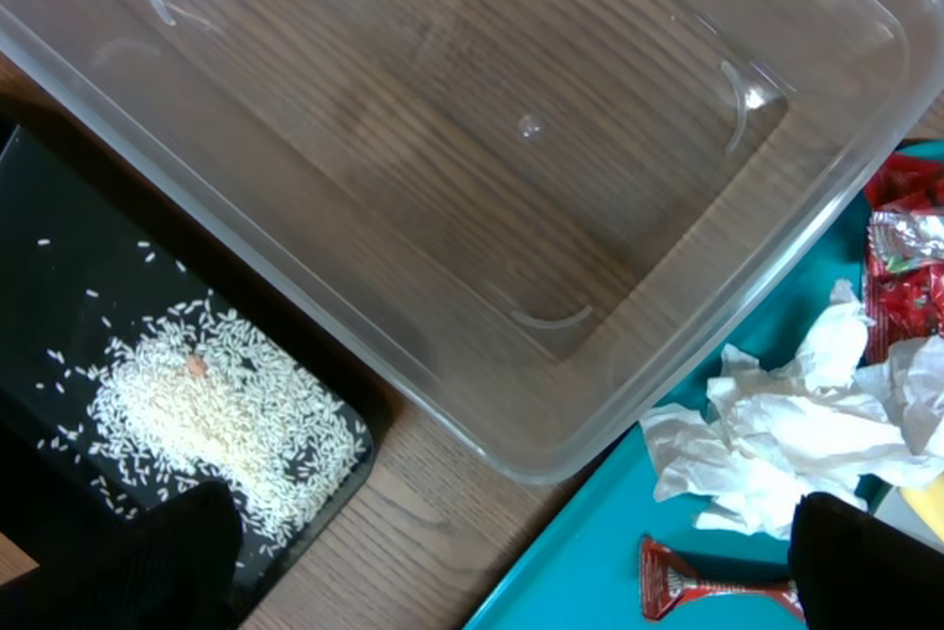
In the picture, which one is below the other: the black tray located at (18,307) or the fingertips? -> the fingertips
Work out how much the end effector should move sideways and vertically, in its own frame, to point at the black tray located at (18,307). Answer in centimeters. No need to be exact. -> 27 centimetres to the left / 7 centimetres down
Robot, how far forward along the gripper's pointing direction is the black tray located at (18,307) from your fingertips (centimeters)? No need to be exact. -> 21 centimetres
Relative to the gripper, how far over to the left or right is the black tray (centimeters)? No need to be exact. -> 27 centimetres to the left
